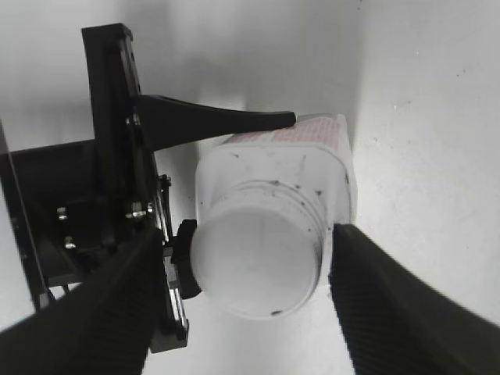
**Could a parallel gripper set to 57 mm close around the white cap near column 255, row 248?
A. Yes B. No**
A

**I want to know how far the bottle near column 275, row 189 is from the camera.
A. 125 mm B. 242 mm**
A

